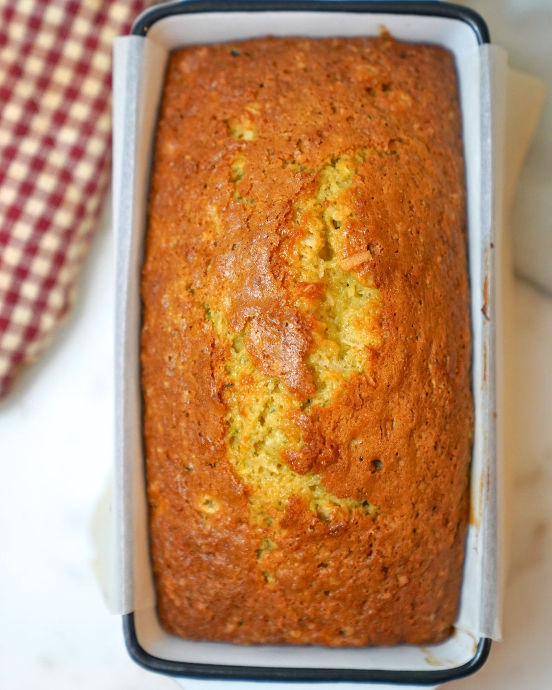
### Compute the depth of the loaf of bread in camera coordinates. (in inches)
12.4 inches

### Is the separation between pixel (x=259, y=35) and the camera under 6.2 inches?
No

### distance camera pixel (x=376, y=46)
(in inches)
13.6 inches

